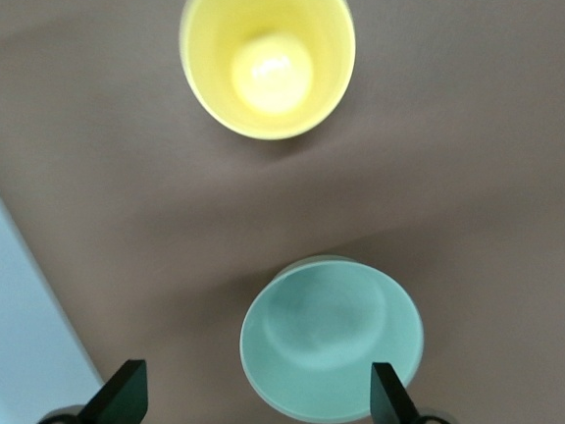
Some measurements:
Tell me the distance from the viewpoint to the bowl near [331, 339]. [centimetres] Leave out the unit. 29.6
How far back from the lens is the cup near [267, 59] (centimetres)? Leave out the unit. 24.3
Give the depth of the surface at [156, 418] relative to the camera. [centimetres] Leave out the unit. 31.5
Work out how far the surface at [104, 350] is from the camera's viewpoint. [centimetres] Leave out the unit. 29.7
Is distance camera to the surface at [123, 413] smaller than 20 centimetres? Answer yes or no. yes
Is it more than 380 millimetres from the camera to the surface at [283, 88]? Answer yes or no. no
